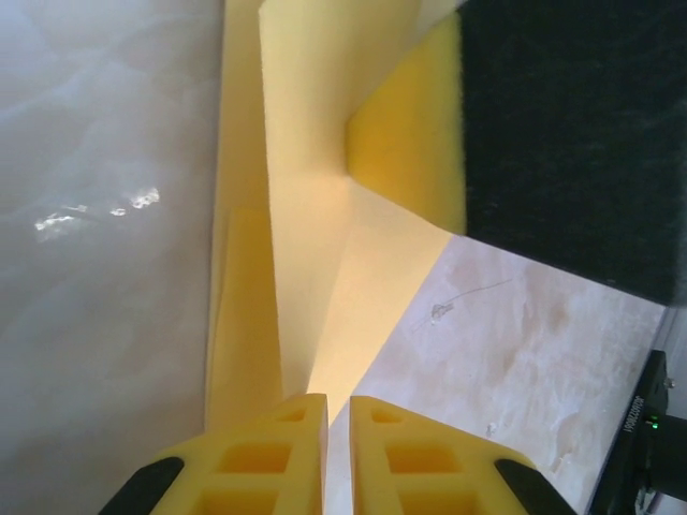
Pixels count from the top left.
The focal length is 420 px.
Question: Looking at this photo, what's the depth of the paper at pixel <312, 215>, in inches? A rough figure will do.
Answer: Roughly 4 in from the viewpoint.

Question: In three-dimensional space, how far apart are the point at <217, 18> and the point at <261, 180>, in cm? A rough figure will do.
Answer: It comes to 4 cm.

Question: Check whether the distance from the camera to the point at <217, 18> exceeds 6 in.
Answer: no

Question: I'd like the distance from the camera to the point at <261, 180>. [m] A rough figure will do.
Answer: 0.10 m.

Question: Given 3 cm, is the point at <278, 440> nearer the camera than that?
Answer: no

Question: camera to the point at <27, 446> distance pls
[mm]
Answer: 72 mm or so.

